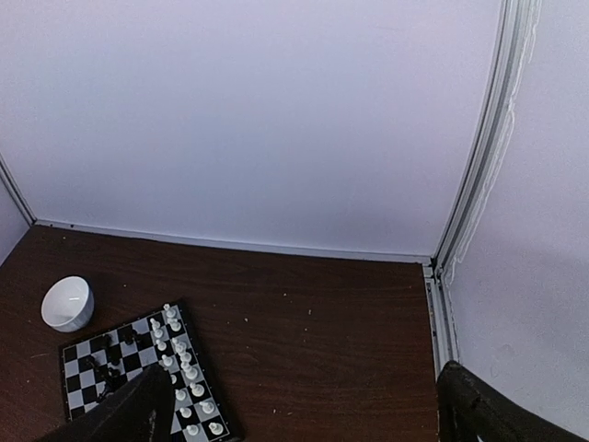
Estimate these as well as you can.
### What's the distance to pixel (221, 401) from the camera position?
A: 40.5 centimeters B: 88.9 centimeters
A

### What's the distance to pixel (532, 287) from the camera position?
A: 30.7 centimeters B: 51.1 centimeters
A

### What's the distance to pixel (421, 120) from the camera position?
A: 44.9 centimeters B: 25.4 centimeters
A

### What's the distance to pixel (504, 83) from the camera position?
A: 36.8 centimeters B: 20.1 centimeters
A

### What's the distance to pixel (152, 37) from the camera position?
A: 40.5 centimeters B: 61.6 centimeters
A

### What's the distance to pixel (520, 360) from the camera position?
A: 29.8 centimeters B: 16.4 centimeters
A

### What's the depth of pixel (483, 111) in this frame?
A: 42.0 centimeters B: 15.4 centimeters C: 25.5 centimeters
A

